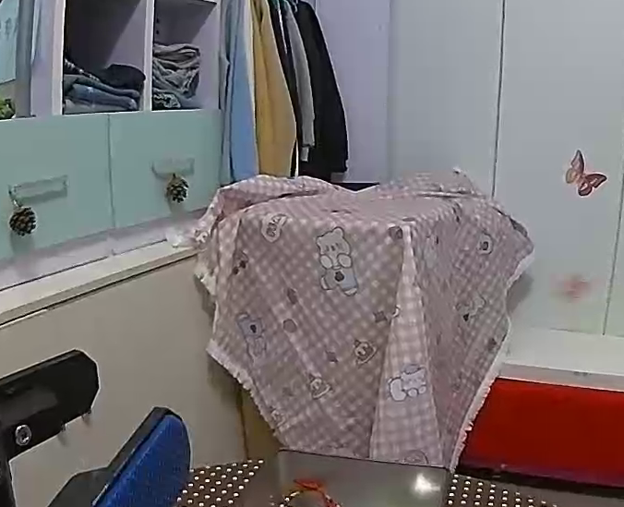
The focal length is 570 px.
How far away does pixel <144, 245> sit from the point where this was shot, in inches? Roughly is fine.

Around 48 in

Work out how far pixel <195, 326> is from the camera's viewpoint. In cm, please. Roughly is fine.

Around 123 cm

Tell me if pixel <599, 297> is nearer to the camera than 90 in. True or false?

True

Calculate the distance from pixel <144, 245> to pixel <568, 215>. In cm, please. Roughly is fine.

Around 118 cm

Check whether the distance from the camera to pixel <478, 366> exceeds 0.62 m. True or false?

True

